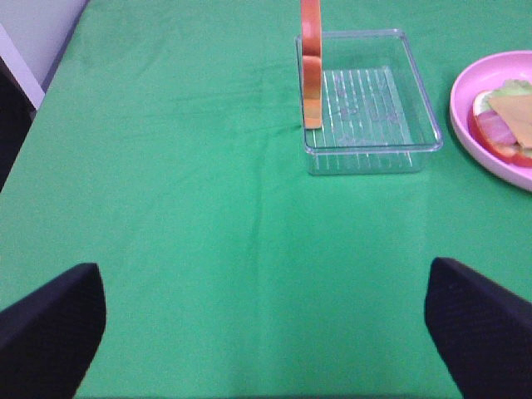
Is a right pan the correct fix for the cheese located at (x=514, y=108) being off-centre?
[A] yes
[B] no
A

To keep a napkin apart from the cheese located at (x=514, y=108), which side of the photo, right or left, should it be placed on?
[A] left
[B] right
A

